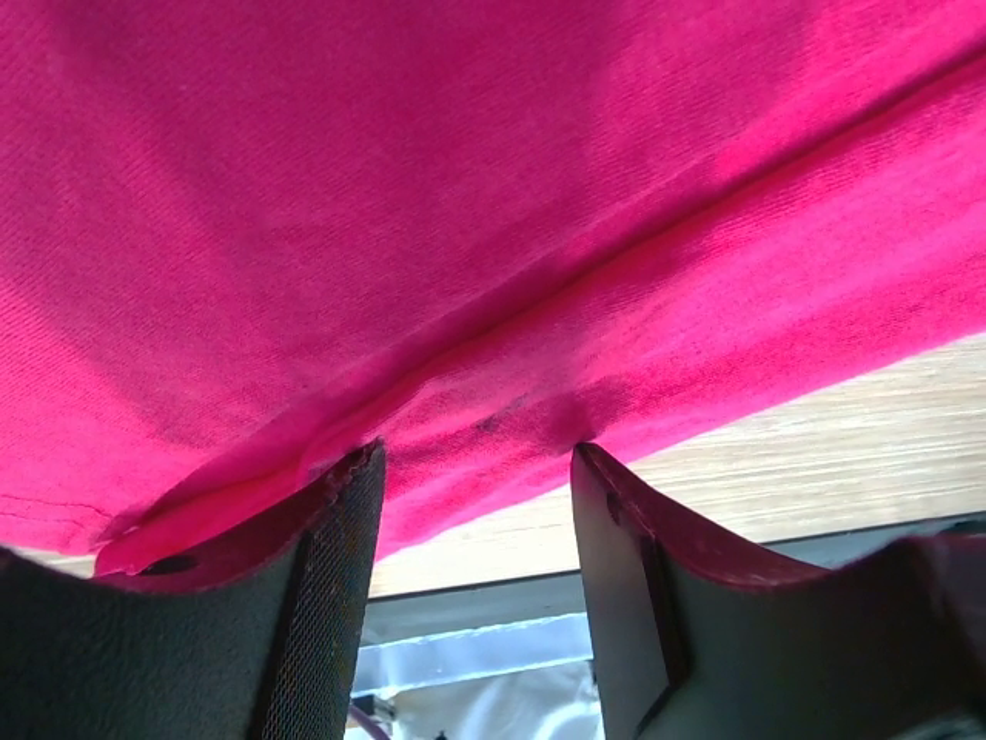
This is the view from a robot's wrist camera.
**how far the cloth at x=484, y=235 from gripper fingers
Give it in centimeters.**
7.0

